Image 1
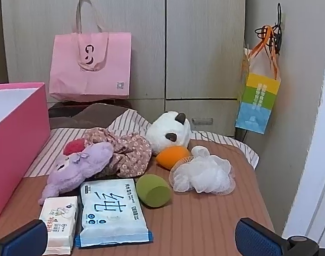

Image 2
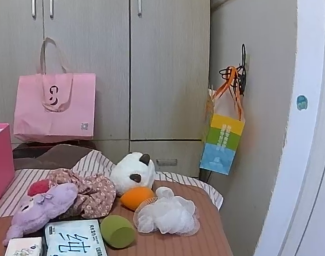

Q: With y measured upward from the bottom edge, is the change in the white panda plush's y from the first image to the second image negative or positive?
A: negative
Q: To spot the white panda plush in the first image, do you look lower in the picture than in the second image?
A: no
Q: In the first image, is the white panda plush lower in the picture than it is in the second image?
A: no
